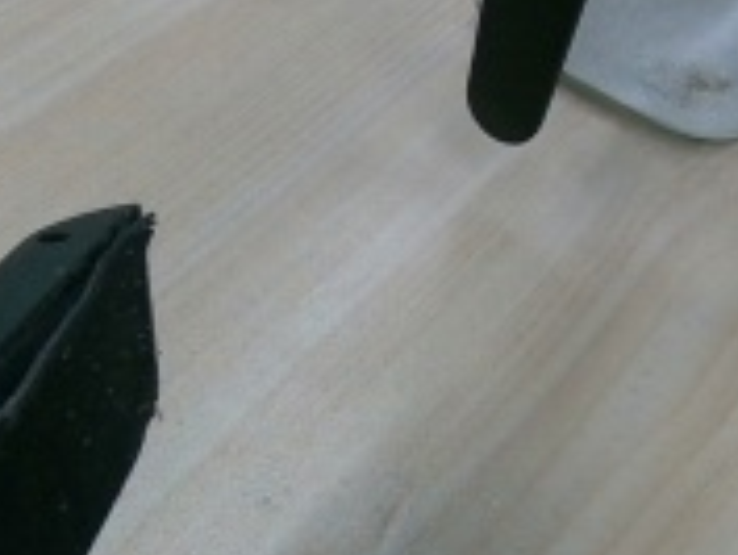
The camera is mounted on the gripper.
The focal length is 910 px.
<question>Depth reading at the surface at x=381, y=123 in m?</question>
<answer>0.189m.</answer>
<question>Need depth of the surface at x=539, y=444 from the camera. In m, please.</question>
<answer>0.152m.</answer>
<question>Does the surface at x=544, y=381 fall at a range of less than 0.098m from the camera? True or false?</question>
<answer>False.</answer>
<question>Which has the larger distance to the camera, the surface at x=535, y=431 or the surface at x=97, y=118?</question>
<answer>The surface at x=97, y=118.</answer>
<question>distance from camera to the surface at x=318, y=235 in m?</question>
<answer>0.174m.</answer>
<question>What's the camera's distance to the surface at x=523, y=294 in m?</question>
<answer>0.167m.</answer>
